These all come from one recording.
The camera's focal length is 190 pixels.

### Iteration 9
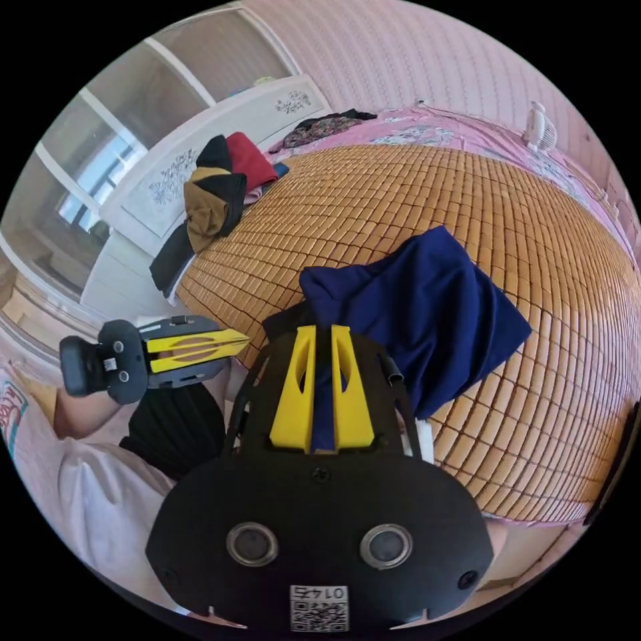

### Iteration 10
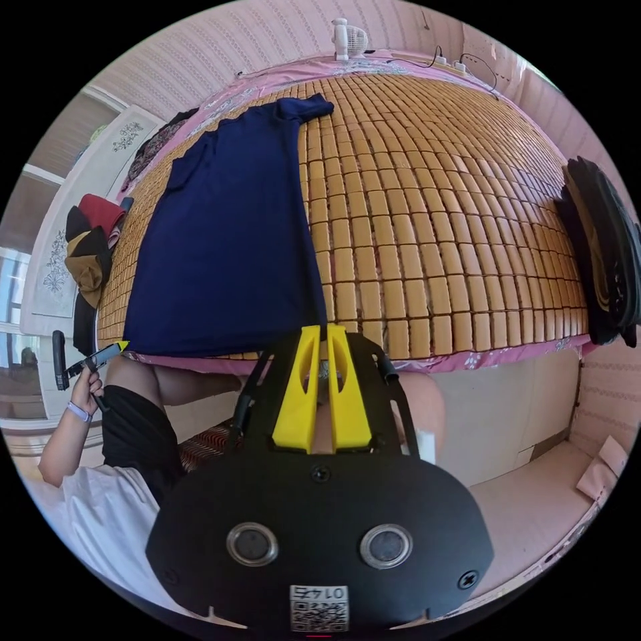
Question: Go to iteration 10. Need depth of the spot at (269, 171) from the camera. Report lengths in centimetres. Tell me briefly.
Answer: 20.9 cm.

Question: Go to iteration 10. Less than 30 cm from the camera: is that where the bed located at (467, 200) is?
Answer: yes

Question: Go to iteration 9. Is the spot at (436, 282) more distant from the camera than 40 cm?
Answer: no

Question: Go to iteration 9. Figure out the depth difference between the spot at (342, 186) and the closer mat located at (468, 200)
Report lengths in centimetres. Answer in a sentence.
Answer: It's 14.4 cm farther away.

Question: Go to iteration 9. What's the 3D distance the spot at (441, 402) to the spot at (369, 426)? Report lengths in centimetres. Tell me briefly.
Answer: Close to 13.9 cm.

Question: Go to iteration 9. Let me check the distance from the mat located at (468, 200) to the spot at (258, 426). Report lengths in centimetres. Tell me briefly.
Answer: Around 45.7 cm.

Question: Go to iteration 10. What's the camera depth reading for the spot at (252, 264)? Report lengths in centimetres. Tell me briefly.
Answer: 20.0 cm.

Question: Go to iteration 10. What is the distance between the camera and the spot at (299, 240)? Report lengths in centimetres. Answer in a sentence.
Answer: The depth is 19.1 cm.

